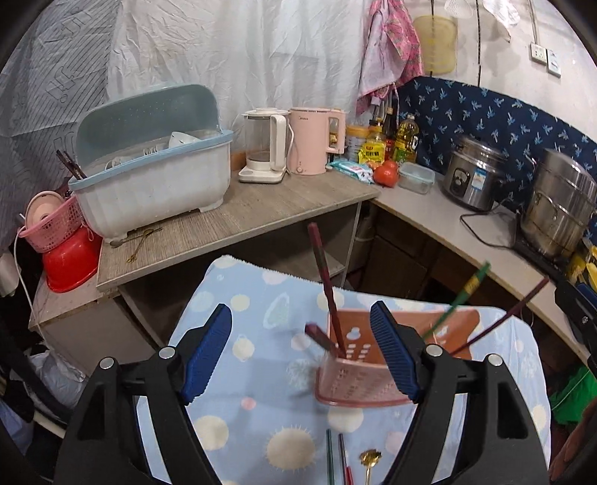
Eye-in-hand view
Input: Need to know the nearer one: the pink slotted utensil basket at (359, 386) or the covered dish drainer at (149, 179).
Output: pink slotted utensil basket
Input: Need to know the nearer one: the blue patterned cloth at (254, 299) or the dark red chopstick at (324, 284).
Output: dark red chopstick
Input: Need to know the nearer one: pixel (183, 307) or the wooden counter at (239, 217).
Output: wooden counter at (239, 217)
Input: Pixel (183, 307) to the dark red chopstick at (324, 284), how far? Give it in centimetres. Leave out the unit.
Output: 67.6
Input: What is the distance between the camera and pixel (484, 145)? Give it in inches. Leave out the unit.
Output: 22.9
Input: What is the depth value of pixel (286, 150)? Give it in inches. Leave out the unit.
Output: 26.1
